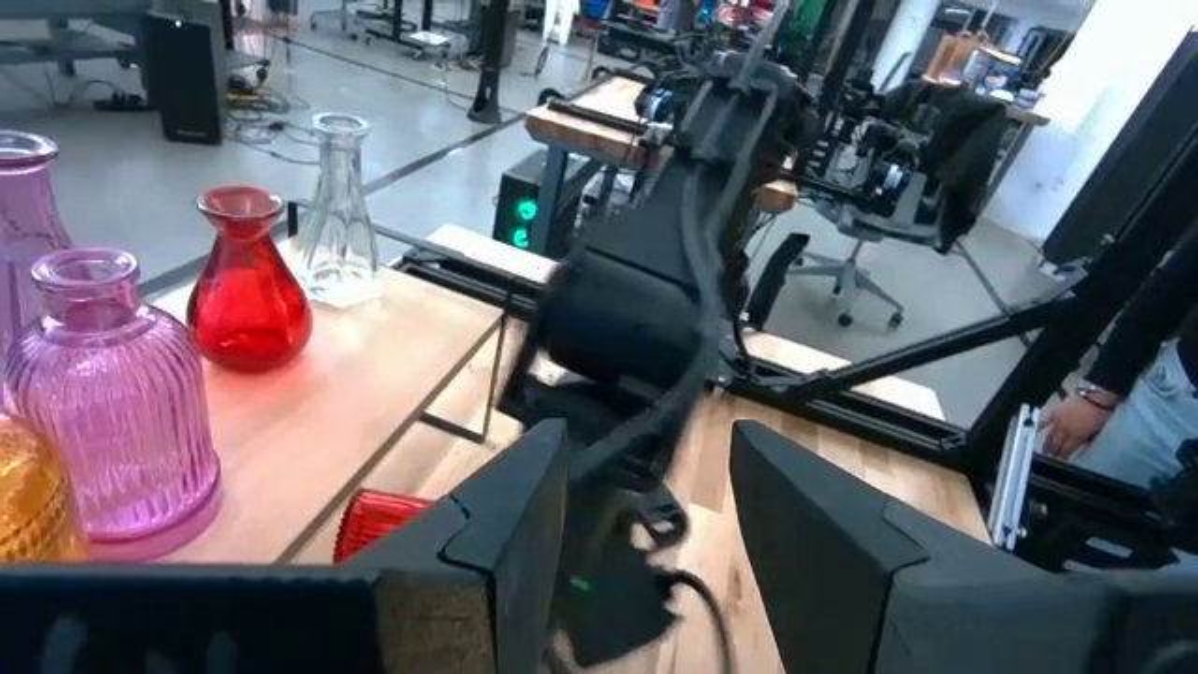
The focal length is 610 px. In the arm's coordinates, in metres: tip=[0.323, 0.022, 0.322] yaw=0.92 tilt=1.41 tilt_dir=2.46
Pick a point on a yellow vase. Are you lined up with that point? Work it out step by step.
Yellow vase: at (40, 517)
Where the gripper would land if it went straight down: below the image
Error right in the image ≈ -0.160 m
Error up in the image ≈ 0.043 m
Image right, in the arm's axes = (cos(yaw), sin(yaw)) = (cos(0.92), sin(0.92)) = (0.606, 0.796)
Image up, in the arm's axes = (-sin(yaw), cos(yaw)) = (-0.796, 0.606)
Move = error right × image right + error up × image up = -0.160 × (0.606, 0.796) + 0.043 × (-0.796, 0.606) = (-0.131, -0.101) m
Goal = tip + move = (0.323, 0.022) + (-0.131, -0.101) = (0.192, -0.079) m
Distance to move = √((-0.131)² + (-0.101)²) = 0.165 m
Lined up (within 0.02 m)? 0.165 ≥ 0.02, so no
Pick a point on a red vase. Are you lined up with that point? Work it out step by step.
Red vase: at (248, 307)
Where the gripper would land if it went straight down: below the image
Error right in the image ≈ -0.195 m
Error up in the image ≈ 0.232 m
Image right, in the arm's axes = (cos(yaw), sin(yaw)) = (cos(0.92), sin(0.92)) = (0.606, 0.796)
Image up, in the arm's axes = (-sin(yaw), cos(yaw)) = (-0.796, 0.606)
Move = error right × image right + error up × image up = -0.195 × (0.606, 0.796) + 0.232 × (-0.796, 0.606) = (-0.303, -0.015) m
Goal = tip + move = (0.323, 0.022) + (-0.303, -0.015) = (0.020, 0.007) m
Distance to move = √((-0.303)² + (-0.015)²) = 0.303 m
Lined up (within 0.02 m)? 0.303 ≥ 0.02, so no
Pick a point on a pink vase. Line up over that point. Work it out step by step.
Pink vase: at (102, 366)
Where the gripper would land if it went straight down: below the image
Error right in the image ≈ -0.179 m
Error up in the image ≈ 0.099 m
Image right, in the arm's axes = (cos(yaw), sin(yaw)) = (cos(0.92), sin(0.92)) = (0.606, 0.796)
Image up, in the arm's axes = (-sin(yaw), cos(yaw)) = (-0.796, 0.606)
Move = error right × image right + error up × image up = -0.179 × (0.606, 0.796) + 0.099 × (-0.796, 0.606) = (-0.187, -0.082) m
Goal = tip + move = (0.323, 0.022) + (-0.187, -0.082) = (0.136, -0.060) m
Distance to move = √((-0.187)² + (-0.082)²) = 0.204 m
Lined up before the move (within 0.02 m)? 0.204 ≥ 0.02, so no
